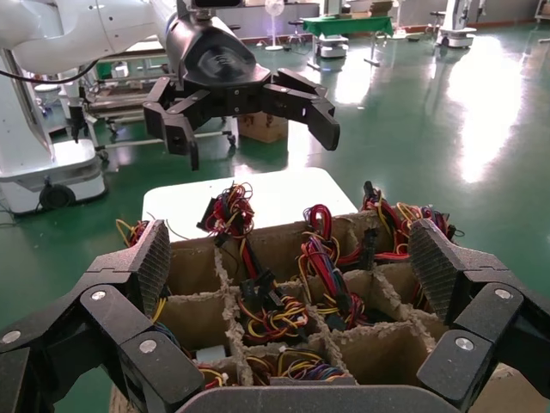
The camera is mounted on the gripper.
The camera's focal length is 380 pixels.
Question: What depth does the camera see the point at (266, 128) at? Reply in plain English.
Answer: The point at (266, 128) appears at a camera distance of 3.04 meters.

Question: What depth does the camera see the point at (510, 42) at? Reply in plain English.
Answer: The point at (510, 42) appears at a camera distance of 6.45 meters.

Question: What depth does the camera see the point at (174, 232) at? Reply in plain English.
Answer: The point at (174, 232) appears at a camera distance of 0.95 meters.

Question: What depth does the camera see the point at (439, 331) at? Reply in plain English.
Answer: The point at (439, 331) appears at a camera distance of 0.41 meters.

